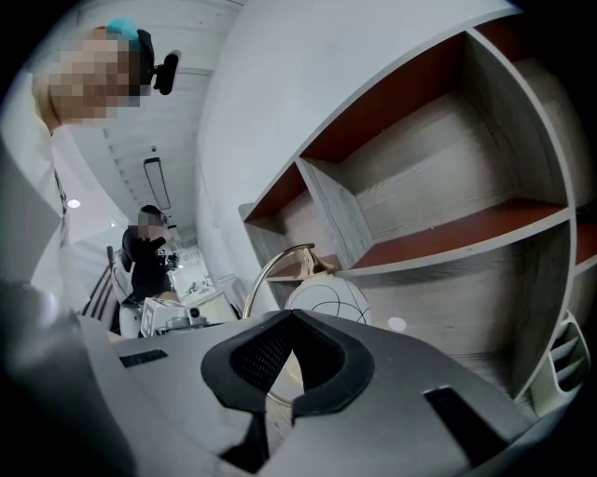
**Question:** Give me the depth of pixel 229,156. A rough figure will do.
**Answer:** 29 in

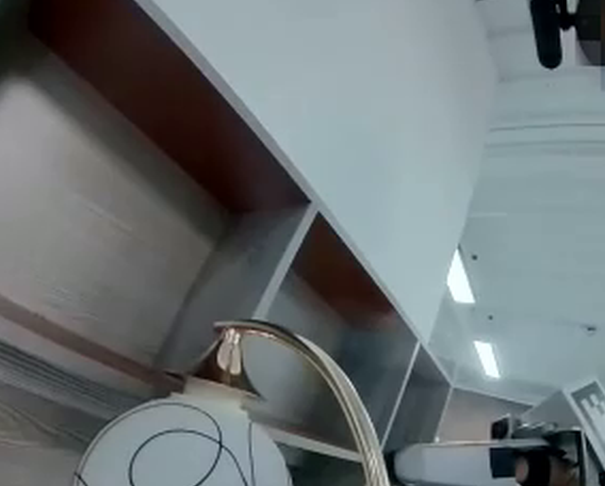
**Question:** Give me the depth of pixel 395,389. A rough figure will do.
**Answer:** 18 in

